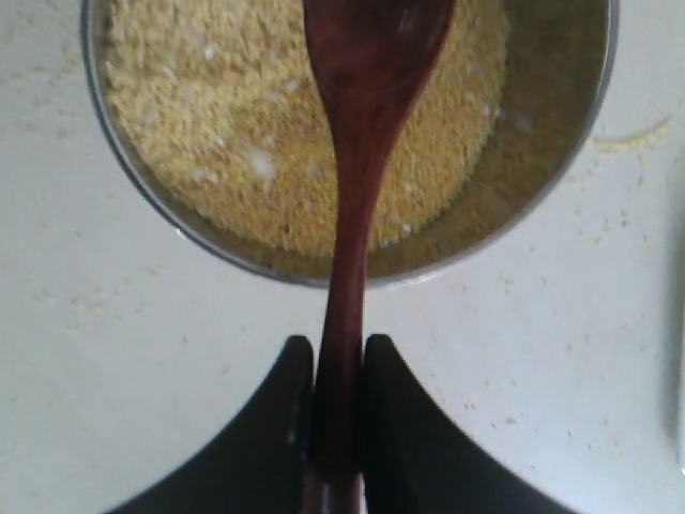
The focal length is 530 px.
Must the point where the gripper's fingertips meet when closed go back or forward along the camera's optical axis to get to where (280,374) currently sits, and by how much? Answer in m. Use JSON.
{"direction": "back", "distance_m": 0.023}

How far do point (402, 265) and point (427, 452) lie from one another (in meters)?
0.099

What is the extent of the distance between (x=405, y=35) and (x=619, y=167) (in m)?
0.160

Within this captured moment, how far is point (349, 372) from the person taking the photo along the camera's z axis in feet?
0.330

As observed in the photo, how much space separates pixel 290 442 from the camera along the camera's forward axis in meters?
0.076

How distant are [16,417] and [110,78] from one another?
18.2 cm

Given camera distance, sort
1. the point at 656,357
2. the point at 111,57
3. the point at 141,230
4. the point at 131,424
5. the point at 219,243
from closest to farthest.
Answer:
the point at 111,57
the point at 219,243
the point at 141,230
the point at 131,424
the point at 656,357

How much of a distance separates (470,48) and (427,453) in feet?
0.443

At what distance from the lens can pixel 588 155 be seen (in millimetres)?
229

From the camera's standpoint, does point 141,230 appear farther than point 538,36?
Yes

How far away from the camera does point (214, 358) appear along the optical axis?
0.242 m

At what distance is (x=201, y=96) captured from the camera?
14.8cm

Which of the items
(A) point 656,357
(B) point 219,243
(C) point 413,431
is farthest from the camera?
(A) point 656,357

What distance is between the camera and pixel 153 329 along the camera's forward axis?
232 mm

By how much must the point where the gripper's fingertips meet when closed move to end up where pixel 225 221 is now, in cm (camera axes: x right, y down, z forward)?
(-3.5, -3.7, 4.2)

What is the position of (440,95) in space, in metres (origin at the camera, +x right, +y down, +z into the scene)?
(0.033, -0.046, 0.172)

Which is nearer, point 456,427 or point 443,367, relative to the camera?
point 456,427

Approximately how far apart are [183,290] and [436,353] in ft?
0.404

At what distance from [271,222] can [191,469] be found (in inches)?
4.18

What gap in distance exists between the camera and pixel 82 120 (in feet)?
0.645

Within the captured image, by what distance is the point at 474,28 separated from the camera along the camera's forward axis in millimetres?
169

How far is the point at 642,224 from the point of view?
247 millimetres

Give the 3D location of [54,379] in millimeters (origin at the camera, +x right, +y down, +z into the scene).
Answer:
(-126, 63, 235)

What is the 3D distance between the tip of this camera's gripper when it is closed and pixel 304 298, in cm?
11.8

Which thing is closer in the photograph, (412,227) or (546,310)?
(412,227)

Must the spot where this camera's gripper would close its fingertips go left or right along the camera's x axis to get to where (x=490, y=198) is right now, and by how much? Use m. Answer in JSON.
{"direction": "right", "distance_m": 0.050}

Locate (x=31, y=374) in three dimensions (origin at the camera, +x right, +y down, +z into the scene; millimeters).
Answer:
(-134, 60, 232)
